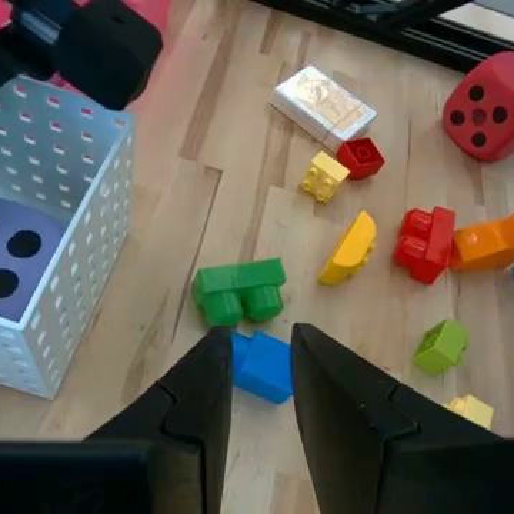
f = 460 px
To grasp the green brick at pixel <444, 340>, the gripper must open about 2.9 centimetres.
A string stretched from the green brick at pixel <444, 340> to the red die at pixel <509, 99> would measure 27.1 centimetres.
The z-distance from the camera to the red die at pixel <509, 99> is 45.0 centimetres.
